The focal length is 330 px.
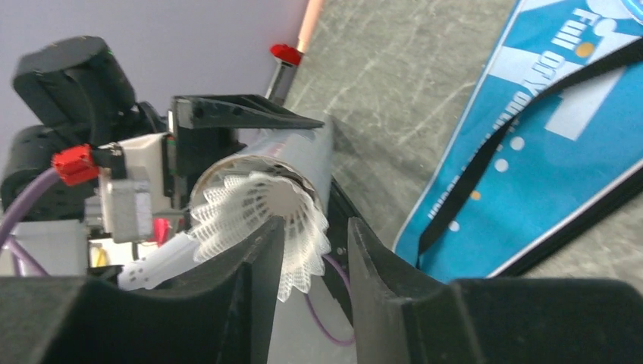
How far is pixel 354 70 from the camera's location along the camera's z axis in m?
0.51

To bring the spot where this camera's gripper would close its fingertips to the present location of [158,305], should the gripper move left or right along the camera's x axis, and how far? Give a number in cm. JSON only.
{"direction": "left", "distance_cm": 1.7}

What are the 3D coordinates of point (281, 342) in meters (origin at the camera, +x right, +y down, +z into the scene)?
(-0.088, 0.310, 0.628)

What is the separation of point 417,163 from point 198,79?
17.41 inches

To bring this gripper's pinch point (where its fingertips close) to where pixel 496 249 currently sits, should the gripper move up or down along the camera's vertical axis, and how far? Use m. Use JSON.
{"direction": "down", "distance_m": 0.046}

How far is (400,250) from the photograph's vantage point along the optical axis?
391 millimetres

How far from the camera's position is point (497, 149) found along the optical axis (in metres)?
0.31

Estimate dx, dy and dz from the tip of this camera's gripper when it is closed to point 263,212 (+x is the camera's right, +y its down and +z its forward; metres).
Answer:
(-0.030, -0.001, 0.035)

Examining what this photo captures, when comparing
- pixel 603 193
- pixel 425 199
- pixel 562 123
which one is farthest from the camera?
pixel 425 199

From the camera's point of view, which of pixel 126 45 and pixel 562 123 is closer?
pixel 562 123

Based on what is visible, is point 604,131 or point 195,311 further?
point 604,131

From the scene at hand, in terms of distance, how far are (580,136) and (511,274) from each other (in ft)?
0.43

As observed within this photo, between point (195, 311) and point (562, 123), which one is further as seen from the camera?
point (562, 123)

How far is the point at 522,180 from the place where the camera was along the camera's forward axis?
0.963ft

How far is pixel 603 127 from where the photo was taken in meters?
0.25

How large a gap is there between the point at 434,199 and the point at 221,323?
323 millimetres

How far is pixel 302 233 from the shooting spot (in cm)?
16.9

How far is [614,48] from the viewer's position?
248mm

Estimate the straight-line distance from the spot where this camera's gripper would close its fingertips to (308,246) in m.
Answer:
0.02

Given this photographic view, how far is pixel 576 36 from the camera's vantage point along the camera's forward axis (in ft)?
0.87

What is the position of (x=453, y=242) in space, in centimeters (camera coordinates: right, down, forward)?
(13.1, 6.5, 34.3)

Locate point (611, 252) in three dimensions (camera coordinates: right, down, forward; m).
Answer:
(0.220, 0.056, 0.252)

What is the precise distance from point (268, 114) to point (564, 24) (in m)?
0.26

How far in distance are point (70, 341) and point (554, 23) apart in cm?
36.3

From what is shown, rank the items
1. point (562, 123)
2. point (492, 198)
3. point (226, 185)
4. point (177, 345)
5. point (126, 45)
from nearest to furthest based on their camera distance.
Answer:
point (177, 345), point (226, 185), point (562, 123), point (492, 198), point (126, 45)

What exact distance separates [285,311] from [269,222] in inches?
21.56

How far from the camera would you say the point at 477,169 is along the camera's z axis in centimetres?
32.4
